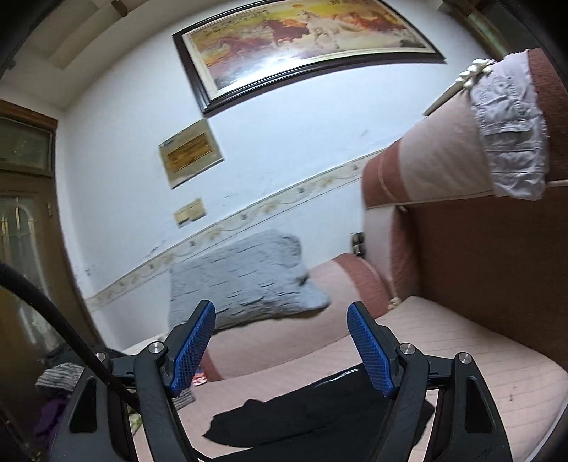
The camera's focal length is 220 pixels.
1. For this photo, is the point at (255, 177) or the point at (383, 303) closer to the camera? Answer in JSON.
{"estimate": "point at (383, 303)"}
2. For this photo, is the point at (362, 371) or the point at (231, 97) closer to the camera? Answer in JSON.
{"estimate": "point at (362, 371)"}
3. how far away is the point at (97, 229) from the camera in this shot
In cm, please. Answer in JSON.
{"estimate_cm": 102.8}
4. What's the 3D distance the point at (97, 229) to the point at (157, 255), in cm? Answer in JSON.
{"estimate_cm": 52.4}
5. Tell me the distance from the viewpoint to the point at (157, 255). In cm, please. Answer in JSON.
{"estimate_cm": 104.6}
